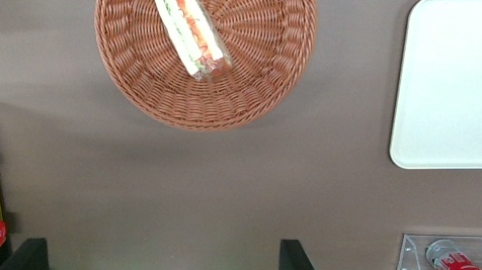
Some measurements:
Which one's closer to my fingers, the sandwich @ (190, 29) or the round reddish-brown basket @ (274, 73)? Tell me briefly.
Should be the sandwich.
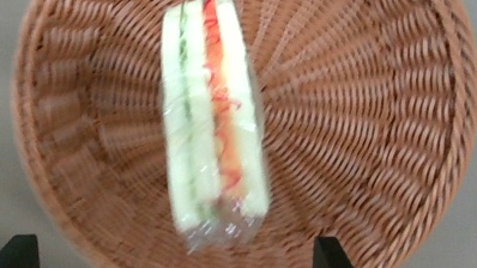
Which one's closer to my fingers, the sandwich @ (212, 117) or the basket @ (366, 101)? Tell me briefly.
Should be the sandwich.
